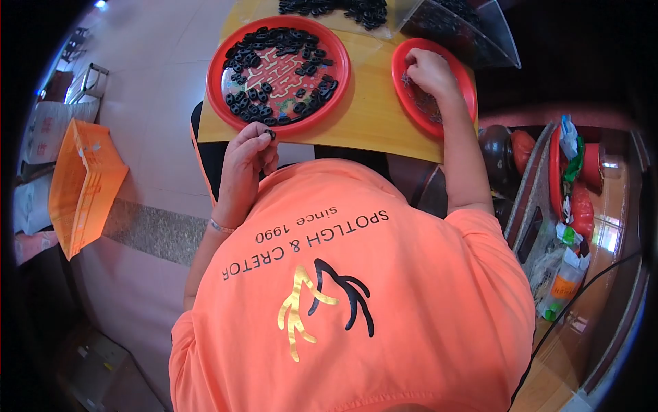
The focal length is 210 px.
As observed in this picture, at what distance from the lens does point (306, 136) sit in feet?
1.110

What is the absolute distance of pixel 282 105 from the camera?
31.0cm

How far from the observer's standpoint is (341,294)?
6.20 inches

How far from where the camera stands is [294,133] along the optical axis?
1.077 ft

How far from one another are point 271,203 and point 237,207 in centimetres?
5.3

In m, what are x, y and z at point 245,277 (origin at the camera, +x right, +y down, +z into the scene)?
(-0.082, 0.053, 0.173)

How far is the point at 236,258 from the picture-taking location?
0.184 metres

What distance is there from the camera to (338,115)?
335 mm

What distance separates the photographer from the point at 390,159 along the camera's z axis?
2.950 ft

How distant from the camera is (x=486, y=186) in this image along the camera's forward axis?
0.285 metres

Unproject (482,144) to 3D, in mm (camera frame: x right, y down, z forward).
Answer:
(651, -330, 721)

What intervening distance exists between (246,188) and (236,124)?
122 millimetres

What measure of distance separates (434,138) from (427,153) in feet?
0.111

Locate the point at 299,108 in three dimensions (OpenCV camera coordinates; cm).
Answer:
(-6.0, -18.3, 31.1)

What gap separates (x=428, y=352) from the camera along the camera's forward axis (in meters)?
0.119

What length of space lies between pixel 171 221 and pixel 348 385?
1055 mm

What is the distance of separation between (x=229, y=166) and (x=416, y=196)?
3.059 feet

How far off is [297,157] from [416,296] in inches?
24.11
